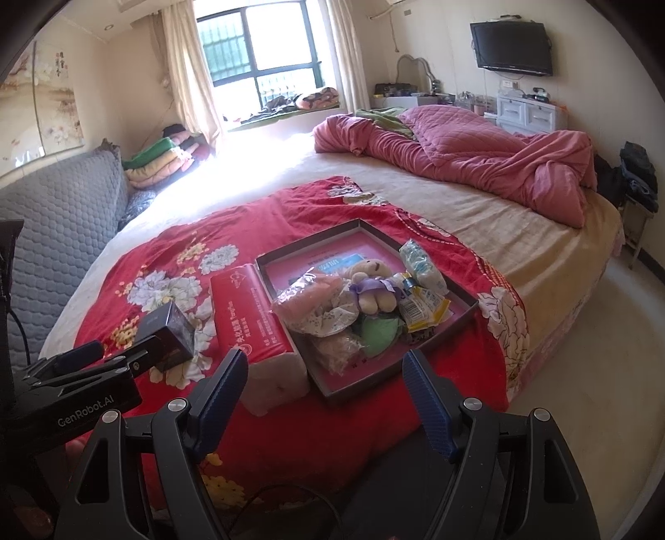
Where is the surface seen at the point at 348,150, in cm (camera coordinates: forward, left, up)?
(109.9, -9.9, 63.3)

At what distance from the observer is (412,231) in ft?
1.582

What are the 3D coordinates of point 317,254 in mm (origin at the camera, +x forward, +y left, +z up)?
(480, 19, 57)

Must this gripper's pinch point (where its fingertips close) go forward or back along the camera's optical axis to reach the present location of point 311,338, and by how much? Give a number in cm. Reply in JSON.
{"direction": "forward", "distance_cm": 14.8}

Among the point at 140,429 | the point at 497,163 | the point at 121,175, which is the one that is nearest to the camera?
the point at 140,429

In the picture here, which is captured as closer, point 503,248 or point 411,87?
point 503,248

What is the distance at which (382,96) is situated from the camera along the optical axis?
2.527 meters

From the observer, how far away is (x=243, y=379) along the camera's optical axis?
112 millimetres

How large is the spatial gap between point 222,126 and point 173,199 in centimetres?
158.7

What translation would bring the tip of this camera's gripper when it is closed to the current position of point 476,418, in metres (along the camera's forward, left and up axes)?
(-0.063, -0.048, -0.008)

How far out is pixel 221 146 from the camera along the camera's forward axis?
7.366 feet

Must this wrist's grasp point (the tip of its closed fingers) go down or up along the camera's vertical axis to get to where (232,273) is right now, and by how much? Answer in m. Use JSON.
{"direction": "up", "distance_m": 0.051}

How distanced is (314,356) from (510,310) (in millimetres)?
287

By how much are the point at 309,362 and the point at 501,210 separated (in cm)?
57.7

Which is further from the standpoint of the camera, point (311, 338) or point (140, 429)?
point (311, 338)

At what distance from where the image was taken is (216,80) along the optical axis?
94.46 inches

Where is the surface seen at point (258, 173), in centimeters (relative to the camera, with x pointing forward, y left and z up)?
(111.1, 33.0, 53.1)

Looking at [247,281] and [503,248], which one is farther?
[503,248]

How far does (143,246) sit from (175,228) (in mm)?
132

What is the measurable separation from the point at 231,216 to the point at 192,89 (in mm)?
2355

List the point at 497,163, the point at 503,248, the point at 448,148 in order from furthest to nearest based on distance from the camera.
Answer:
the point at 448,148 > the point at 497,163 > the point at 503,248

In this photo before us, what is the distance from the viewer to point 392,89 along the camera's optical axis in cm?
250.9

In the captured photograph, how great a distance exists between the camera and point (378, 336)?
281 mm

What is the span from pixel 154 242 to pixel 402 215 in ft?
2.405

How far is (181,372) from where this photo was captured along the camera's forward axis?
1.077ft

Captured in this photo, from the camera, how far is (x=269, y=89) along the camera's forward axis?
9.145ft

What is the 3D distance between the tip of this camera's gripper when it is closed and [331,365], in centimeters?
14.4
